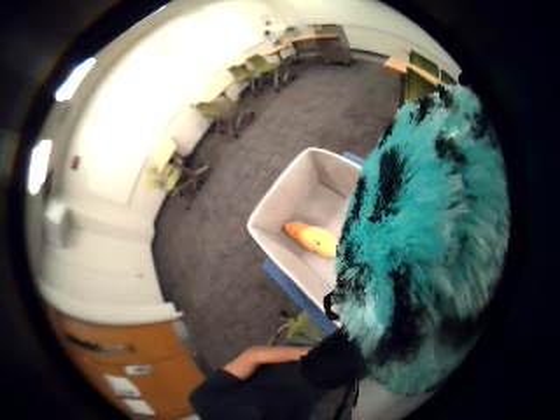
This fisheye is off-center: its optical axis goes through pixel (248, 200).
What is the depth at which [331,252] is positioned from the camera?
1.025 ft

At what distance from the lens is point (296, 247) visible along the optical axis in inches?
15.44

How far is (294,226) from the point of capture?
0.390 metres
